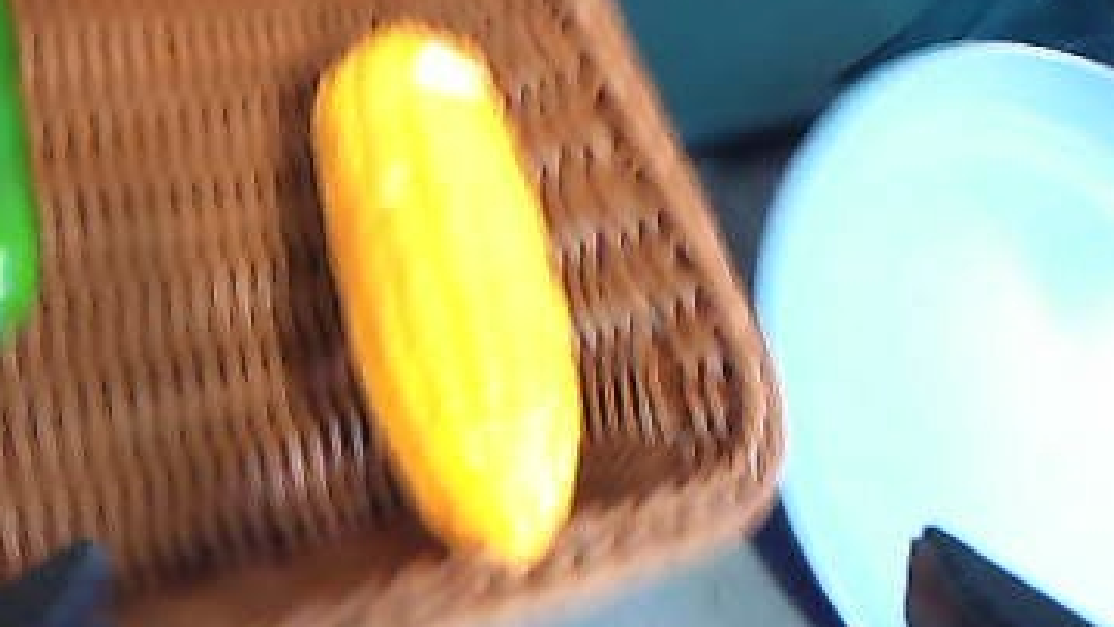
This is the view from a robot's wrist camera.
Out of the light-blue plate at [1019, 370] and the brown wicker basket at [169, 417], which is closer in? Answer: the brown wicker basket
How far apart are the brown wicker basket at [169, 417] and the light-blue plate at [1019, 370] in real space, point to point? Answer: 26.2 cm
How much is the width of the corn at [460, 324]? Answer: 4.3 cm
What's the depth to the corn at [460, 324]? Answer: 27.4 cm
